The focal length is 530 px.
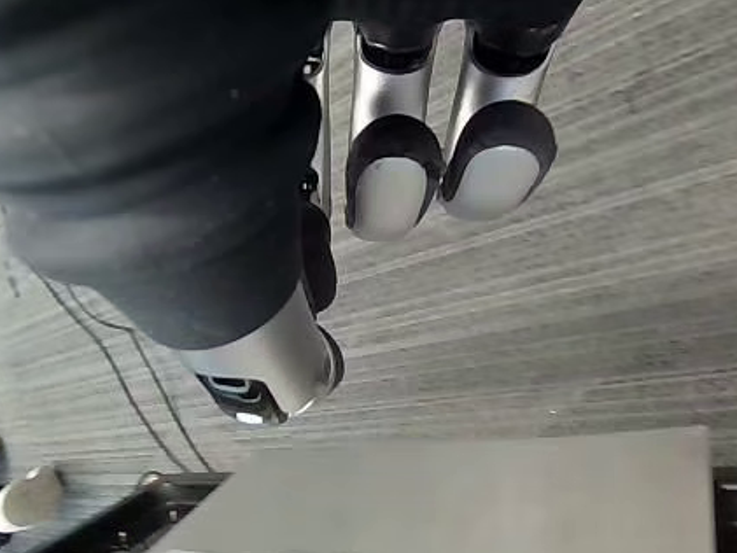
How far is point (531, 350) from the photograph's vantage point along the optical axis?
59.8 cm

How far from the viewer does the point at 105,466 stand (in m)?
1.40

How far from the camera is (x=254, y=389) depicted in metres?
0.09

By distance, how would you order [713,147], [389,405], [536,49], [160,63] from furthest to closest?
[389,405]
[713,147]
[536,49]
[160,63]

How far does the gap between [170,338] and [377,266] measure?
1.909ft

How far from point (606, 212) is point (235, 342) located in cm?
52.6

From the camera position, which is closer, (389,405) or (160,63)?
(160,63)

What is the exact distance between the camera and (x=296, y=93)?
2.56 inches

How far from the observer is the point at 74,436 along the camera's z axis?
144.4 centimetres

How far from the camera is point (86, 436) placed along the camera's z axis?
1409mm

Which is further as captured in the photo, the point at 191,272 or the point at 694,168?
the point at 694,168

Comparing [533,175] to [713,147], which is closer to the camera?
[533,175]

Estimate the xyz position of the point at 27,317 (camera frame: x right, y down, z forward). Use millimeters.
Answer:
(-982, 117, 1401)

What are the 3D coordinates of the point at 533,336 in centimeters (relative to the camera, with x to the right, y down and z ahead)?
(17.4, 6.5, 59.4)

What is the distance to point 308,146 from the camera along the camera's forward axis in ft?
0.23

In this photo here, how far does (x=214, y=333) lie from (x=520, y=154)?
7.6 centimetres

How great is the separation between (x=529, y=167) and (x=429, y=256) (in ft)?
1.66

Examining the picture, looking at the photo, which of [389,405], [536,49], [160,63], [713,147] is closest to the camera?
[160,63]

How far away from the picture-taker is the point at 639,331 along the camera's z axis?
0.55m

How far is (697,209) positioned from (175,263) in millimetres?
548

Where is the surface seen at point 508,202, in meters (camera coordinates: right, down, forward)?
(0.032, -0.017, 0.128)

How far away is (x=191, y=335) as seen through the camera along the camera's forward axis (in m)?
0.07

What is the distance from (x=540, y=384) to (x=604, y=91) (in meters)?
0.30
